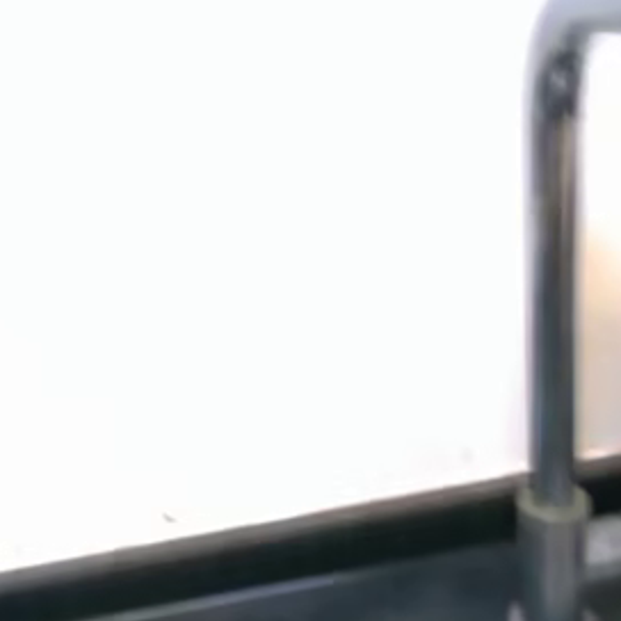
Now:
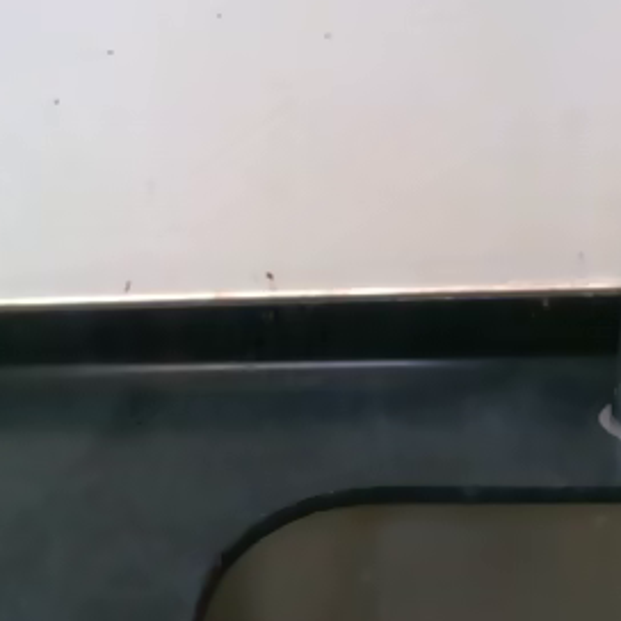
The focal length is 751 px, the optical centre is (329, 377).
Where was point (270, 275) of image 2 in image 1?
[170, 518]
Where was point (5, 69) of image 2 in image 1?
out of view
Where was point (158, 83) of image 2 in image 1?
[25, 363]
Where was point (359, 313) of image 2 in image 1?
[265, 543]
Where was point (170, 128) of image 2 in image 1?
[44, 403]
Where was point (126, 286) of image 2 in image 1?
[20, 552]
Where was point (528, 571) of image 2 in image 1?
out of view
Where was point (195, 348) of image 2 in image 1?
[103, 602]
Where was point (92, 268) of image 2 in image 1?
out of view
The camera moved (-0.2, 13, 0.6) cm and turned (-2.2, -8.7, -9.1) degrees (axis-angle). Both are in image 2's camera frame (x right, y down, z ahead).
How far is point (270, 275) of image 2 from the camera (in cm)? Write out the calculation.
In image 1: (170, 518)
Lens distortion: small
Corrected for the turn = (170, 518) rotated by (2.2, 8.7, 9.1) degrees = (269, 468)
Shift in y = 468 − 275 = 193 px
Pixels from centre = 468 − 377 = 91 px
Depth = (focal length × move down − pixels from centre × move ahead) / shift = (751 × 13 − 91 × 0.6) / 193 = (9763 − 54.6) / 193 = 9708.4 / 193 = 50.3 cm
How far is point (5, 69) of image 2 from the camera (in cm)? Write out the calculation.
In image 1: out of view, so can't triangulate
Estimated depth ≈ 45.6 cm
